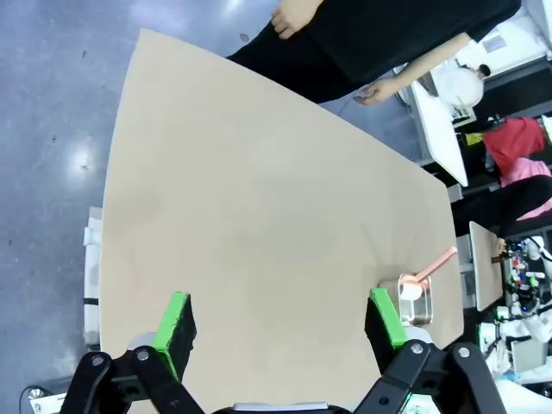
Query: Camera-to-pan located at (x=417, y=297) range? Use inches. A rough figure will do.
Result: It's roughly 26 inches from the lens.
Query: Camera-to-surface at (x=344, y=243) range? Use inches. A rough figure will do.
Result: It's roughly 22 inches from the lens.
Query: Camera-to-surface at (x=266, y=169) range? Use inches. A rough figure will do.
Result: It's roughly 19 inches from the lens.
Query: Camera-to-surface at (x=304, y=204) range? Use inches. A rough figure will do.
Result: It's roughly 20 inches from the lens.
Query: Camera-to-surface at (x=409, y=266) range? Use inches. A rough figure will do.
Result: It's roughly 29 inches from the lens.
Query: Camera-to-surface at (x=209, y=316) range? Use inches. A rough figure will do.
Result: It's roughly 14 inches from the lens.
